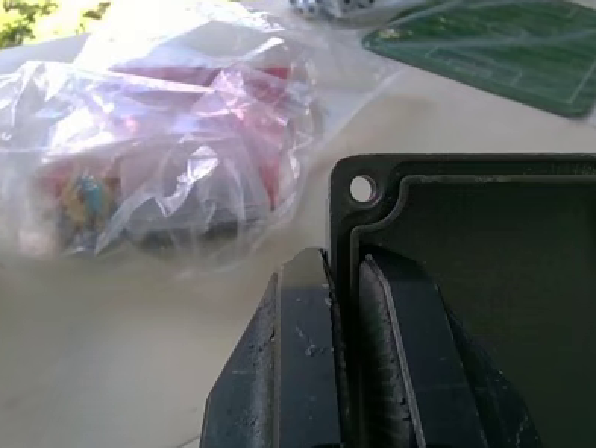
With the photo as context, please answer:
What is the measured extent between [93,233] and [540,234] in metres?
0.245

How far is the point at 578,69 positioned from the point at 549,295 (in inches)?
18.47

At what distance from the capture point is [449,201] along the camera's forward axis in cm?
10.2

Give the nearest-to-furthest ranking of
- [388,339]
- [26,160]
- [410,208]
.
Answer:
[388,339] → [410,208] → [26,160]

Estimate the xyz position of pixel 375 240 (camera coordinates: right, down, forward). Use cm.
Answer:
(1.3, 0.3, 9.9)

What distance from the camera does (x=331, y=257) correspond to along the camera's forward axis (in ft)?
0.298

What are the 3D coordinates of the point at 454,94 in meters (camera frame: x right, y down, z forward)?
(0.119, -0.099, 0.458)

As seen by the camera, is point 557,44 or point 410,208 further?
point 557,44

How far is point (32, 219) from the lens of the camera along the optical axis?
0.299 metres

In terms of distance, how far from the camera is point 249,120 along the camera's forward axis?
34.7cm

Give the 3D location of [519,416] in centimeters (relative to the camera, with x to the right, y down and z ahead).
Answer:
(2.4, 2.1, 6.4)

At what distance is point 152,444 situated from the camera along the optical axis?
9.12 inches

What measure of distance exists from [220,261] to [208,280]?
0.013 m

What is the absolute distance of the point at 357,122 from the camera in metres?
0.409

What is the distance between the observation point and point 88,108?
12.48 inches

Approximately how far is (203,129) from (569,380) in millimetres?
243

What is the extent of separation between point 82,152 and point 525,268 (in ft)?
0.815

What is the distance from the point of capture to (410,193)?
0.331 ft

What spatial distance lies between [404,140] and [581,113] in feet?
0.507

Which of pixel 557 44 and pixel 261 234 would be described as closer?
pixel 261 234

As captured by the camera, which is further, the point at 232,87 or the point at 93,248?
the point at 232,87

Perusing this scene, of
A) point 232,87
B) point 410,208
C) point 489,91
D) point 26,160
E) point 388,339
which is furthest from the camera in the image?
point 489,91

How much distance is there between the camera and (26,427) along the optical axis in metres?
0.231
